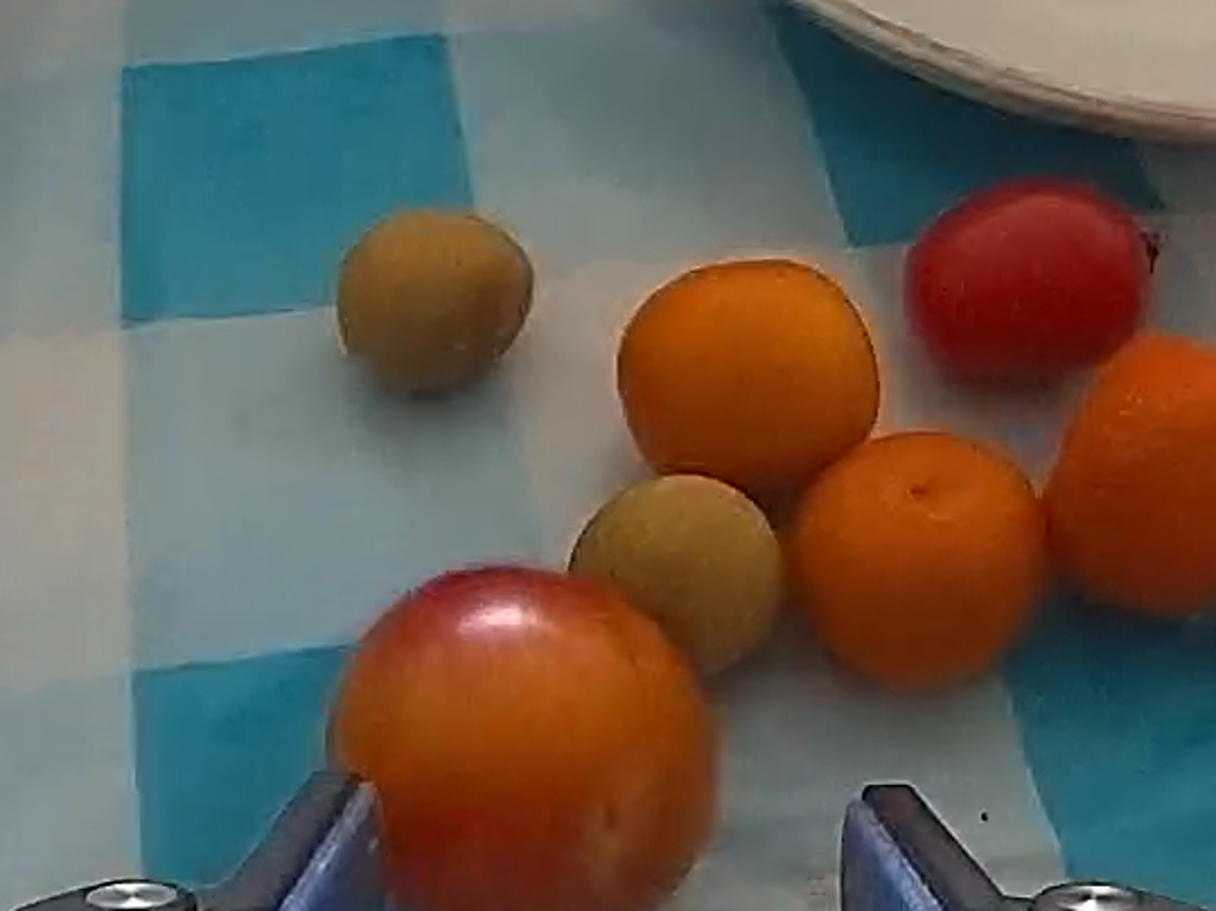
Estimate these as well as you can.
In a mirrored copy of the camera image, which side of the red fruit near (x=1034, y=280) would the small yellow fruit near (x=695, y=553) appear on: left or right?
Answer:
right
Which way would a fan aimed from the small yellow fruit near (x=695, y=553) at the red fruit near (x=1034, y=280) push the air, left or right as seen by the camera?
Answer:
right
